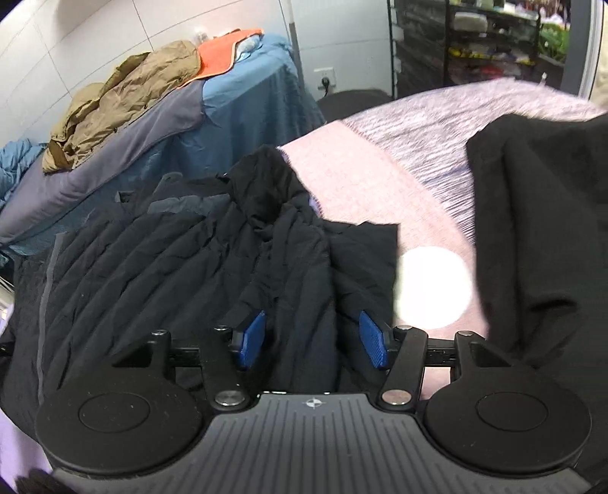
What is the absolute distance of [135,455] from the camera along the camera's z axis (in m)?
0.032

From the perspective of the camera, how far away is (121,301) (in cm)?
17.0

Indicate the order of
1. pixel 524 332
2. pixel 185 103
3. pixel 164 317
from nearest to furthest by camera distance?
pixel 524 332, pixel 164 317, pixel 185 103

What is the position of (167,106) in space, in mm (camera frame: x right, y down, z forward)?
(-322, -300, 494)

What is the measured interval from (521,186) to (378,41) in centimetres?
106.6

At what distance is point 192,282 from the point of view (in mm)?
183

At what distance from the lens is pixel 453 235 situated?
21.7 cm

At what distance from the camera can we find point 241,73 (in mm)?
522

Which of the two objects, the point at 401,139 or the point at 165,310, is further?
the point at 401,139

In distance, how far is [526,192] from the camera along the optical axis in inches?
6.63

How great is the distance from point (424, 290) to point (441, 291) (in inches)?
0.53

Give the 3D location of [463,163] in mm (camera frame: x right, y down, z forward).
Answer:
(154, -87, 261)

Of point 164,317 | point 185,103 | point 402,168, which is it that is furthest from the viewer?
point 185,103

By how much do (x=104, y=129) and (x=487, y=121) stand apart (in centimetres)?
81.2

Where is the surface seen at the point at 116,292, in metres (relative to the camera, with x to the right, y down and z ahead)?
(-0.154, 0.036, 0.176)

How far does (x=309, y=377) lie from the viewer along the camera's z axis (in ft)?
0.406

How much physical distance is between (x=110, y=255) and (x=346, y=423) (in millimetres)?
232

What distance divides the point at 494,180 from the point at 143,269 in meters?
0.301

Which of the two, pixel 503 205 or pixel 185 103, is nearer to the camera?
pixel 503 205

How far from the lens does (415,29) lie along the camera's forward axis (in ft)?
2.092

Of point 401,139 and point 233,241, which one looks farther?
point 401,139

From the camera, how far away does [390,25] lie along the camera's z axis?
2.660 ft

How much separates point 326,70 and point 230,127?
682 mm
